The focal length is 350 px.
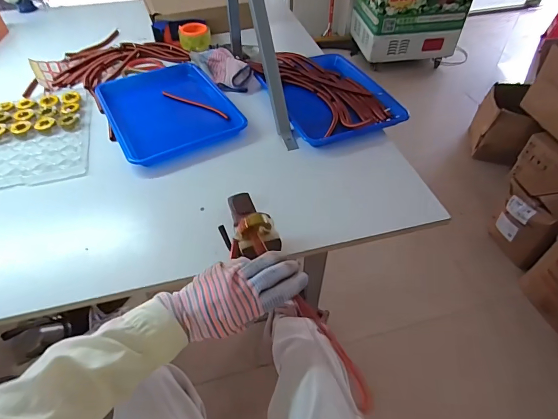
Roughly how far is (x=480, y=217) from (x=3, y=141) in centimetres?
155.8

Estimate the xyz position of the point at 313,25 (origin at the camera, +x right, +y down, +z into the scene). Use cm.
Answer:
(24.7, -133.5, 253.3)

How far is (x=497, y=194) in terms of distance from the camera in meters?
1.45

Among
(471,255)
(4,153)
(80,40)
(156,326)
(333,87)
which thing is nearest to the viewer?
(156,326)

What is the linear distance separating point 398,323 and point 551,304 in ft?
1.62

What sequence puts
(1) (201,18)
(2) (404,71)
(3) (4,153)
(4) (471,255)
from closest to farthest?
(3) (4,153), (1) (201,18), (4) (471,255), (2) (404,71)

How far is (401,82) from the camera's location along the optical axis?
96.64 inches

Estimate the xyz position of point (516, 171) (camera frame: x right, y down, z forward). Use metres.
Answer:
(1.042, -0.167, 1.532)

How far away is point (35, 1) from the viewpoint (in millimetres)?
1162

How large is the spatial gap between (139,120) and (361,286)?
1021mm

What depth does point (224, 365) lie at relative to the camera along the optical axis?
1104 millimetres

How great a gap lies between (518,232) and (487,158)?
512mm

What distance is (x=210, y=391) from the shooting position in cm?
109.2

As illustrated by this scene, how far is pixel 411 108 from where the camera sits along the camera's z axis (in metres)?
2.55

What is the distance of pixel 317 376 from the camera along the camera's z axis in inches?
20.75

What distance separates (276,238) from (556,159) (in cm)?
149.7

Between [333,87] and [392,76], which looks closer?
[333,87]

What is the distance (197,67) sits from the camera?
2.877 ft

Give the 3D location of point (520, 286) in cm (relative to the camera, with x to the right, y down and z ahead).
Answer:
(89.0, 28.4, 128.5)

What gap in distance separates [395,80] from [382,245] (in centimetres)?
153.8

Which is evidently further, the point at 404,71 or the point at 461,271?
the point at 404,71

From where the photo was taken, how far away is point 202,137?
72.4 centimetres

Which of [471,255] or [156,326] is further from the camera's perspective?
[471,255]
